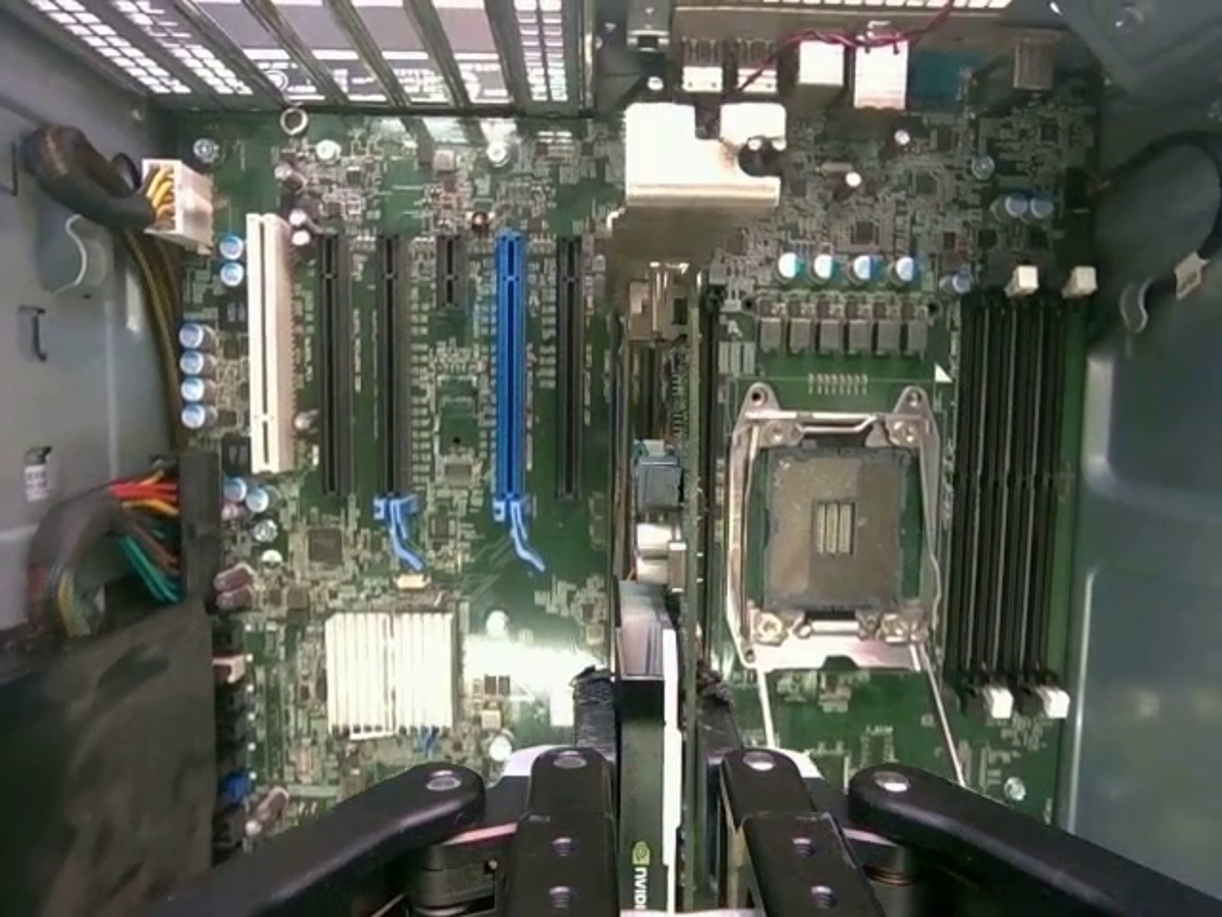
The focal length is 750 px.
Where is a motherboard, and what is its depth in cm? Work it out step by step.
Position in the image: (413, 419)
Opposite edges: (218, 449), (1073, 439)
Span in pixels = sqrt((1073 - 218)^2 + (449 - 439)^2) = 855 px
True span ≈ 30.5 cm
Depth = focal length * true span / span in pixels = 750 * 30.5 / 855 = 26.8 cm
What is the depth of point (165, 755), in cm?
21.9
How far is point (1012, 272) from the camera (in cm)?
25.0
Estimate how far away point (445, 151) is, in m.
0.258
